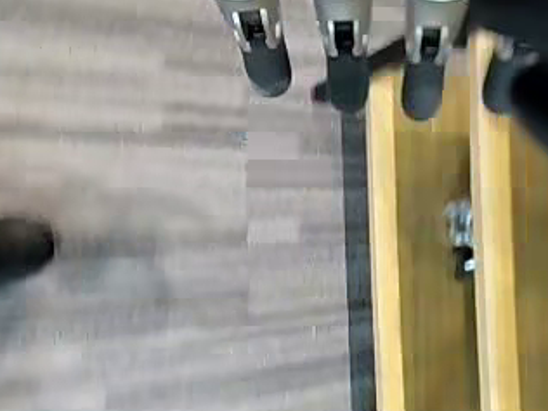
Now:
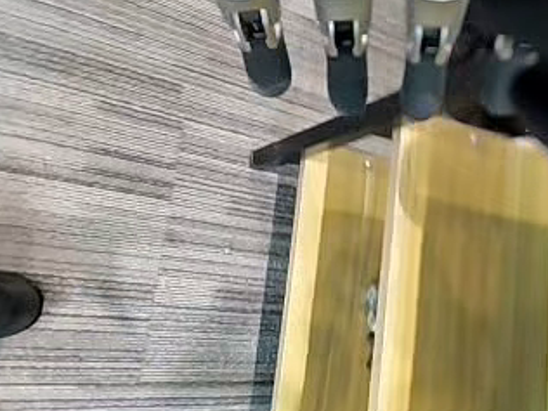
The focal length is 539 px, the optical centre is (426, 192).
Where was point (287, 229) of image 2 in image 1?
[357, 161]
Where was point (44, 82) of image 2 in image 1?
[112, 45]
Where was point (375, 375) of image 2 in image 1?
[480, 280]
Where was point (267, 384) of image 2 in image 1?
[362, 307]
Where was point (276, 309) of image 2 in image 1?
[359, 239]
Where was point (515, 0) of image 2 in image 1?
on the gripper
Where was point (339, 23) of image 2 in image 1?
on the gripper
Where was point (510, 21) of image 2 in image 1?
on the gripper
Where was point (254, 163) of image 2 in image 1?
[316, 101]
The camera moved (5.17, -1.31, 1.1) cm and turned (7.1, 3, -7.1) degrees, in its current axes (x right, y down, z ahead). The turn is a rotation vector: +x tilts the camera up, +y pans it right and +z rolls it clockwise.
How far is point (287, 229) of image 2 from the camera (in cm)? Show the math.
Same point in image 1: (357, 161)
Lens distortion: small
With the camera's turn undone = (357, 161) rotated by (-7.1, -3, 7.1) degrees = (328, 218)
Disparity in x = 328 − 287 = 41 px
Pixels from centre = 328 − 426 = -98 px
Depth = (focal length × move right − pixels from centre × move ahead) / disparity = (539 × 5.17 − (-98) × 1.1) / 41 = (2786.63 − (-107.8)) / 41 = 2894.43 / 41 = 70.6 cm
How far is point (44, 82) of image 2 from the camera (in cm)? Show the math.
Same point in image 1: (112, 45)
Lens distortion: small
With the camera's turn undone = (112, 45) rotated by (-7.1, -3, 7.1) degrees = (100, 72)
Disparity in x = 100 − 44 = 56 px
Pixels from centre = 100 − 426 = -326 px
Depth = (focal length × move right − pixels from centre × move ahead) / disparity = (539 × 5.17 − (-326) × 1.1) / 56 = (2786.63 − (-358.6)) / 56 = 3145.23 / 56 = 56.2 cm
